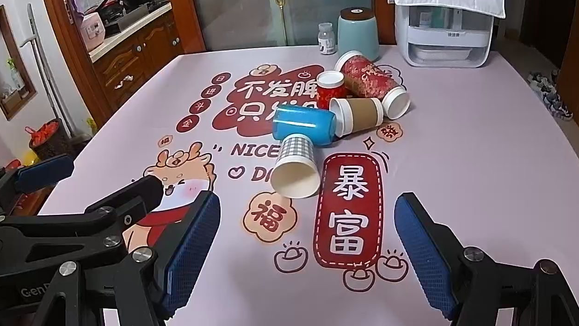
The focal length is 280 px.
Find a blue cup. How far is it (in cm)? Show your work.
Position in the image: (316, 123)
Endpoints: (273, 121), (335, 129)
Size in pixels = √((335 - 273)² + (129 - 121)²) = 63 px
Physical size ≈ 10.8 cm
Distance from the camera = focal length · physical size / size in pixels = 280 · 10.8 / 63 = 48.0 cm
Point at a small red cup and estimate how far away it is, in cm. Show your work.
Position in the image: (331, 84)
Endpoints: (317, 90), (347, 90)
Size in pixels = 347 - 317 = 30 px
Physical size ≈ 5.9 cm
Distance from the camera = focal length · physical size / size in pixels = 280 · 5.9 / 30 = 55.1 cm
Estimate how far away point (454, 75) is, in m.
0.656
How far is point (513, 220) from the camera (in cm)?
33.2
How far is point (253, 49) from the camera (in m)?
0.917
